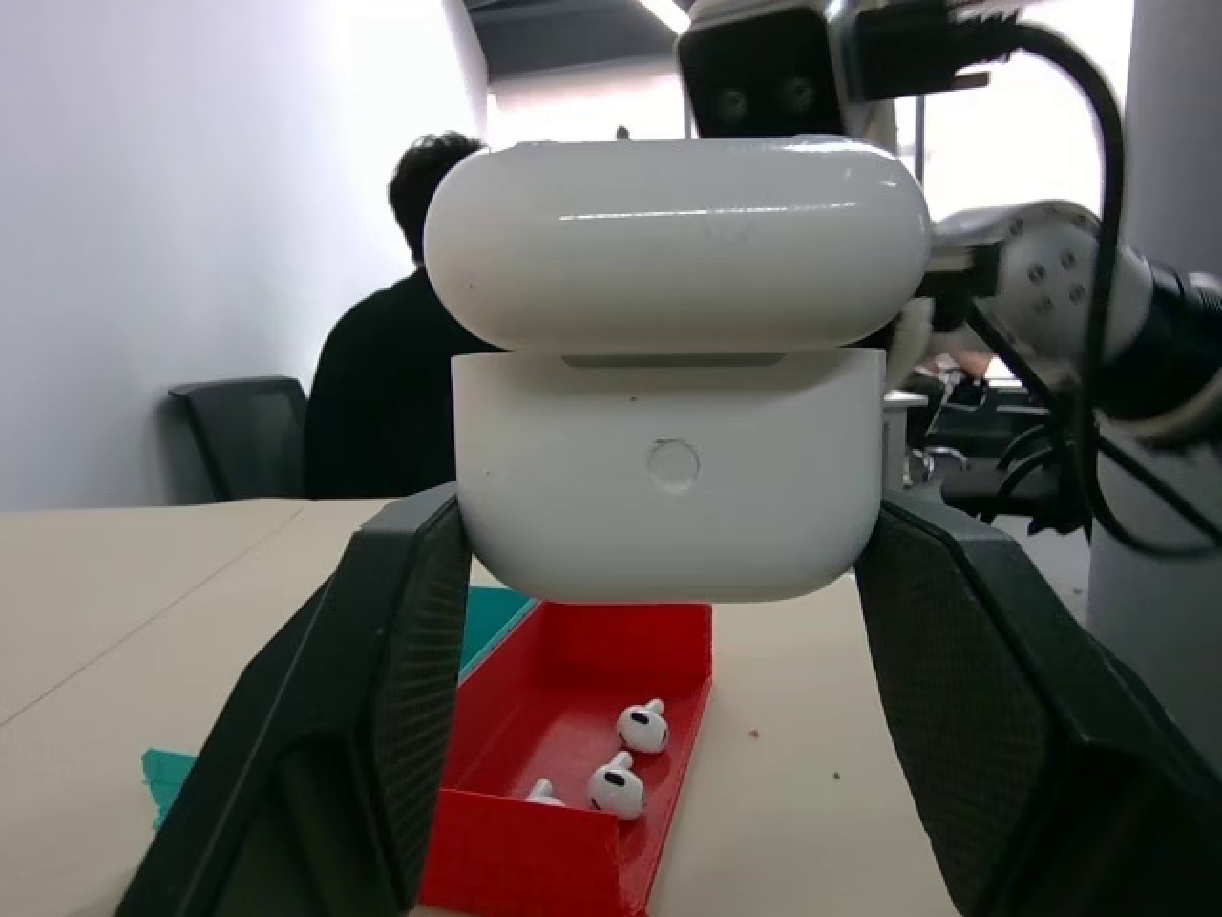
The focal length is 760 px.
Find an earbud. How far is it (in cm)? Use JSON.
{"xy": [642, 730], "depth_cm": 29.7}
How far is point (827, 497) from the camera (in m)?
0.084
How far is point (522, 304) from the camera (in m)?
0.076
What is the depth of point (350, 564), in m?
0.074
